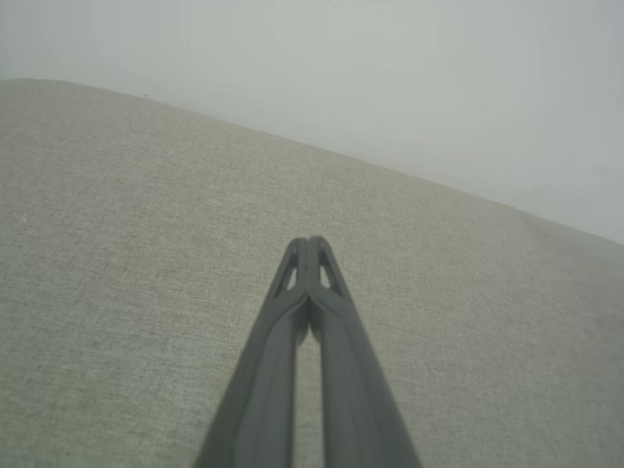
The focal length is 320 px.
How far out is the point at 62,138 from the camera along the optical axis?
295 millimetres

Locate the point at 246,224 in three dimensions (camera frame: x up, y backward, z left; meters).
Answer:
(0.008, -0.269, 0.054)

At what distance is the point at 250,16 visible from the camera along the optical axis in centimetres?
49.4

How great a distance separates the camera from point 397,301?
25.2 cm

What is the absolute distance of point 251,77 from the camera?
55.3 cm

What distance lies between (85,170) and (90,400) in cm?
19.4

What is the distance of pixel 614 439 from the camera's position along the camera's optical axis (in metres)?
0.220

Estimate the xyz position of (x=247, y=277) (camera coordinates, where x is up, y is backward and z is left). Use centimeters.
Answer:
(-3.0, -22.8, 4.5)

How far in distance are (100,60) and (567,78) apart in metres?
0.820

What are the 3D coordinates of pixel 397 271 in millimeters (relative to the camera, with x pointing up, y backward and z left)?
(-32, -279, -75)

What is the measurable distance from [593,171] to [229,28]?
76.1 centimetres

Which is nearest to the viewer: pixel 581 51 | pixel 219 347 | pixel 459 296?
pixel 219 347

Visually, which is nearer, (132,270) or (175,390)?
(175,390)

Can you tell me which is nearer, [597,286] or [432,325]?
[432,325]

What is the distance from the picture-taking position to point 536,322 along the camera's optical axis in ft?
0.924

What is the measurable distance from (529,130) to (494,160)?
0.259 ft

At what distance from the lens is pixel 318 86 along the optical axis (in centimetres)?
55.4

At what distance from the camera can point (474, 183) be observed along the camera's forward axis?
2.165ft

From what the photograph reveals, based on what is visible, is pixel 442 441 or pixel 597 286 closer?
pixel 442 441

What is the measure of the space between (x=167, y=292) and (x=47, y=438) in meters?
0.087

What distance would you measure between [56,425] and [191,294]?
88 mm

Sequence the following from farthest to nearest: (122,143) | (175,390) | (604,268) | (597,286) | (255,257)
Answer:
(604,268) > (597,286) > (122,143) > (255,257) > (175,390)

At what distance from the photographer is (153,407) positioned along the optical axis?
0.158 m
